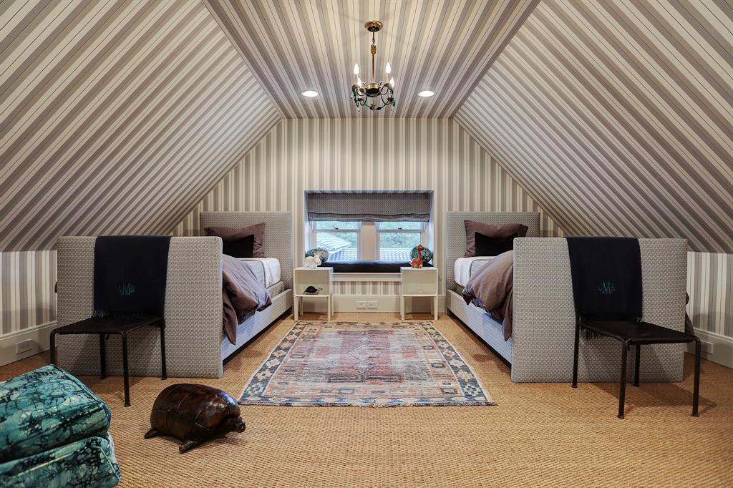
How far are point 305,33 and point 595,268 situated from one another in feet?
7.76

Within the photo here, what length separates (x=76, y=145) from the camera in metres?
2.59

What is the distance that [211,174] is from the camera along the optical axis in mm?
4465

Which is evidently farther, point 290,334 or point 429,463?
point 290,334

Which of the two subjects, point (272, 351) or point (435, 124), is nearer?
point (272, 351)

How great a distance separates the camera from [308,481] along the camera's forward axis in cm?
144

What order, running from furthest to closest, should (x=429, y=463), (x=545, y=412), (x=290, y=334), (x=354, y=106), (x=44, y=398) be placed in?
(x=354, y=106), (x=290, y=334), (x=545, y=412), (x=429, y=463), (x=44, y=398)

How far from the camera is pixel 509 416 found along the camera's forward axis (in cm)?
195

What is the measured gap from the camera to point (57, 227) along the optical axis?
3.08 meters

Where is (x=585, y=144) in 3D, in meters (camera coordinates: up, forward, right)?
(0.76, 3.20, 1.69)

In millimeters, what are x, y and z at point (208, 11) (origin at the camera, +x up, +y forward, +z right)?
(1425, 2537, -965)

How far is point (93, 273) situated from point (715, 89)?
347cm

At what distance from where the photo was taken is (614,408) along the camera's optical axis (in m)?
2.04

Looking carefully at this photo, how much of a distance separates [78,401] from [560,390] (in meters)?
2.23

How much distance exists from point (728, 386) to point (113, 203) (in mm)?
4451

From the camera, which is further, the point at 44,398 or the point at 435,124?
the point at 435,124

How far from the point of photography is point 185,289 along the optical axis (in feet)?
8.04

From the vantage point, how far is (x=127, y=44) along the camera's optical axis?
2344 mm

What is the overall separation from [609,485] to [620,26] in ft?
7.09

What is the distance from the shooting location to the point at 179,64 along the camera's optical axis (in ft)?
9.22

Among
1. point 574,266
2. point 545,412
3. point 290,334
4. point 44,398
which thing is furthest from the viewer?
point 290,334

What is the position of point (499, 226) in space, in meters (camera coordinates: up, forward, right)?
(0.19, 4.52, 1.45)

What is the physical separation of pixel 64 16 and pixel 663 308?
344 centimetres
